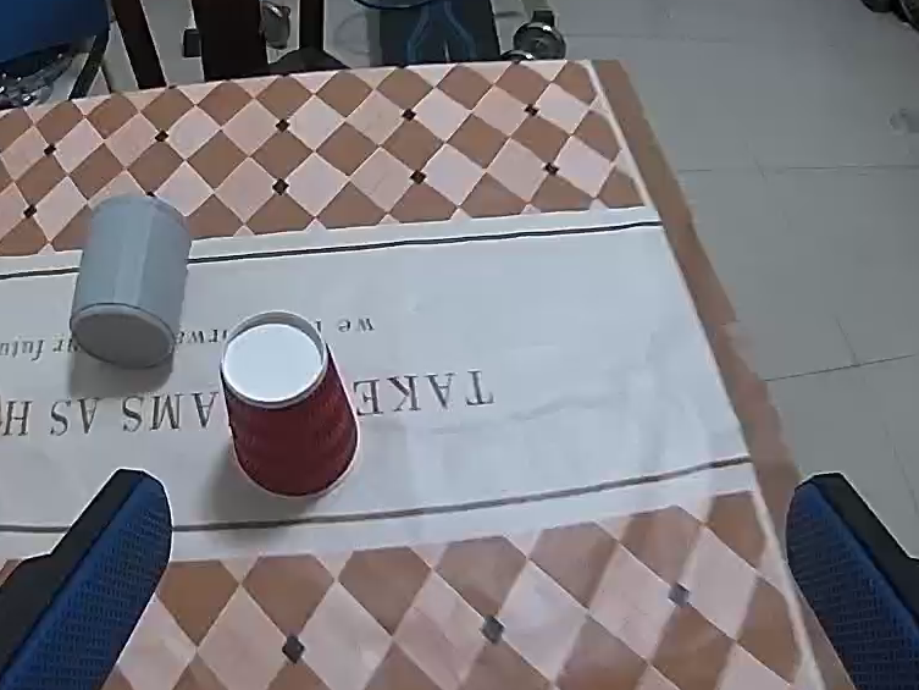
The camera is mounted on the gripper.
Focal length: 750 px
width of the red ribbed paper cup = 6.9 centimeters
